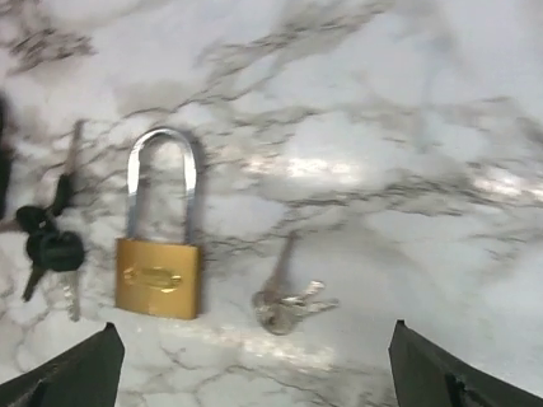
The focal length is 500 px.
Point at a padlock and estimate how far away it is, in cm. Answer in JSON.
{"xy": [158, 274], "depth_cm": 30.3}
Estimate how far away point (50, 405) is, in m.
0.102
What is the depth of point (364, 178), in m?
0.272
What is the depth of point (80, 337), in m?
0.347
